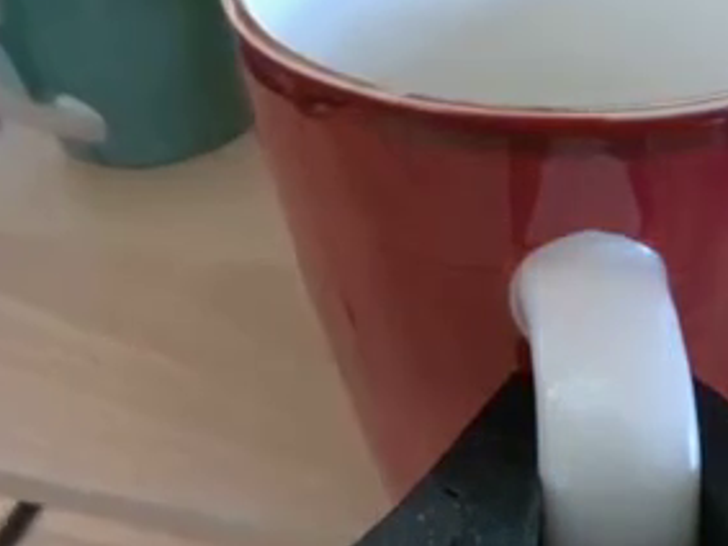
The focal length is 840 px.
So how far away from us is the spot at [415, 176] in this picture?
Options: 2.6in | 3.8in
3.8in
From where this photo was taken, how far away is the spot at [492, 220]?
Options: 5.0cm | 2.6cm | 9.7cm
9.7cm
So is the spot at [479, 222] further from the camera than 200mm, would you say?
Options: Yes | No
No
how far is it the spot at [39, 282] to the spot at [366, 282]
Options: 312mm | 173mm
173mm
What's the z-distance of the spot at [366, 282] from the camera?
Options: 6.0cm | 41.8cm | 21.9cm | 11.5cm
11.5cm
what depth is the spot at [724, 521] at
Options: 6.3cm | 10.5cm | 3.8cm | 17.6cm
6.3cm
